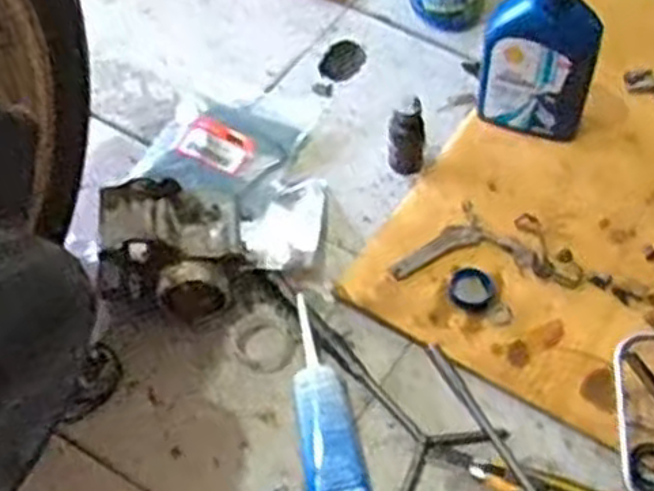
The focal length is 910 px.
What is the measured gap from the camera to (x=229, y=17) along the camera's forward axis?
115.2cm

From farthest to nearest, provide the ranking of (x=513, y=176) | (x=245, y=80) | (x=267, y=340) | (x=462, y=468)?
(x=245, y=80) > (x=513, y=176) > (x=267, y=340) > (x=462, y=468)

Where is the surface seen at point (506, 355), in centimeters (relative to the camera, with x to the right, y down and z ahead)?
(16.8, 10.3, 83.9)

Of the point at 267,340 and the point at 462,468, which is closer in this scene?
the point at 462,468

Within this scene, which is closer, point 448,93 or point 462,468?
point 462,468

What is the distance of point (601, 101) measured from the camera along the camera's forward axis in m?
1.02

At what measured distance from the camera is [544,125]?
3.164ft

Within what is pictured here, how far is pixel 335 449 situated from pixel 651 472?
279mm

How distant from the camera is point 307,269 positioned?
882 millimetres

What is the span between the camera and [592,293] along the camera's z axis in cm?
87.5

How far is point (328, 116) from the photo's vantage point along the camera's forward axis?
1.03 meters

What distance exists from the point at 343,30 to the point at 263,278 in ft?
1.24

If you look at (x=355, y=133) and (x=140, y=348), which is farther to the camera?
(x=355, y=133)

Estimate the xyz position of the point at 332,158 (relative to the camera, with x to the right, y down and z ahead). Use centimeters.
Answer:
(0.6, -9.4, 99.7)

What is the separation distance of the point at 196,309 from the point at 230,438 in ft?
0.40

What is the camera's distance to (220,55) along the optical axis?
3.657ft

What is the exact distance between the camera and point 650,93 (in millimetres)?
1048

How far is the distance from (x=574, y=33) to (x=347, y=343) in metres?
0.38

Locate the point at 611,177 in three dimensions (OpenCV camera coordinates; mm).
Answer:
(308, -74, 969)

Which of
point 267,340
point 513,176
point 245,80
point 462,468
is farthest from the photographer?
point 245,80

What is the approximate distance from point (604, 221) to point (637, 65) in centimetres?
26.1

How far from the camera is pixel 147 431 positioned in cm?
83.4

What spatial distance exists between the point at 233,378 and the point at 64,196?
0.23 m
